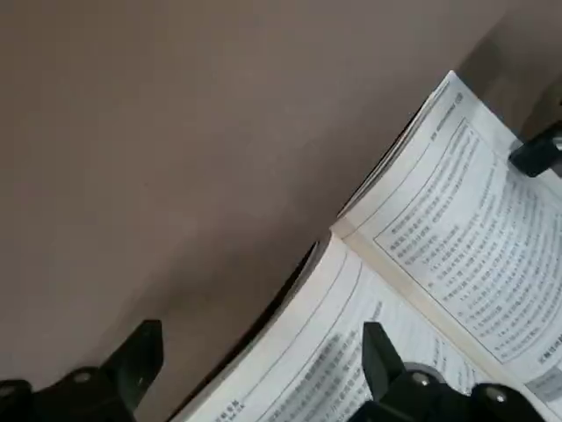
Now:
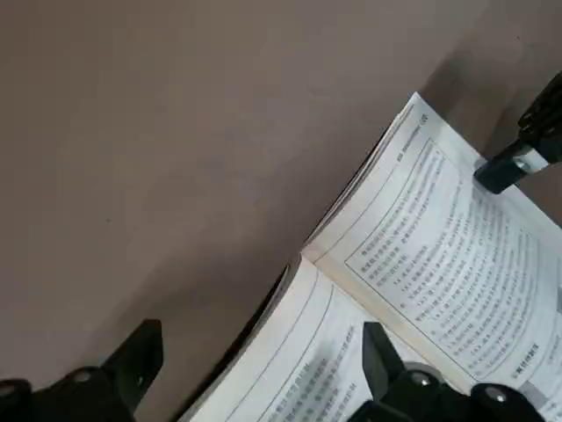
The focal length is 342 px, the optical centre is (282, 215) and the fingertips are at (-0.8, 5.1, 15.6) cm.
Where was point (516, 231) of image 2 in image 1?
[551, 216]
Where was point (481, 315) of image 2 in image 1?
[511, 298]
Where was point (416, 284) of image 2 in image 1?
[445, 264]
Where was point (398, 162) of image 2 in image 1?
[431, 140]
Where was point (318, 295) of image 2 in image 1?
[347, 271]
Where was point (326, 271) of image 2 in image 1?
[355, 248]
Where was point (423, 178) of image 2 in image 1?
[457, 157]
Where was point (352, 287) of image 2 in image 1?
[380, 265]
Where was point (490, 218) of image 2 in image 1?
[524, 201]
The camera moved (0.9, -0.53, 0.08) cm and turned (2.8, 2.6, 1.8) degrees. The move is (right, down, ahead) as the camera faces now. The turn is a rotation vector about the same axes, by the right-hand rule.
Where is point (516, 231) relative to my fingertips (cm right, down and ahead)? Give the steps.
Same point in image 1: (551, 216)
Lens distortion: small
Without the rotation = (551, 216) rotated by (-2.8, -2.6, -1.8) degrees = (527, 224)
Disparity in x = 527 − 516 = 11 px
Pixels from centre = 527 − 282 = 245 px
Depth = (focal length × move right − pixels from centre × move ahead) ÷ disparity = (342 × 0.9 − 245 × 0.08) ÷ 11 = (307.8 − 19.6) ÷ 11 = 288.2 ÷ 11 = 26.2 cm
Right of the camera ≈ 18.2 cm
Down from the camera ≈ 1.2 cm
Offset = (right, down, depth) − fingertips = (18.2, 1.2, 26.2) − (-0.8, 5.1, 15.6) = (19.0, -3.9, 10.6) cm
Between the fingers? no
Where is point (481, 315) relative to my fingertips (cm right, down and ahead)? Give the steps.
Same point in image 1: (511, 298)
Lens distortion: small
Without the rotation = (511, 298) rotated by (-2.8, -2.6, -1.8) degrees = (494, 306)
Disparity in x = 494 − 481 = 13 px
Pixels from centre = 494 − 282 = 212 px
Depth = (focal length × move right − pixels from centre × move ahead) ÷ disparity = (342 × 0.9 − 212 × 0.08) ÷ 13 = (307.8 − 16.96) ÷ 13 = 290.84 ÷ 13 = 22.4 cm
Right of the camera ≈ 13.2 cm
Down from the camera ≈ 6.6 cm
Offset = (right, down, depth) − fingertips = (13.2, 6.6, 22.4) − (-0.8, 5.1, 15.6) = (14.0, 1.5, 6.8) cm
Between the fingers? no
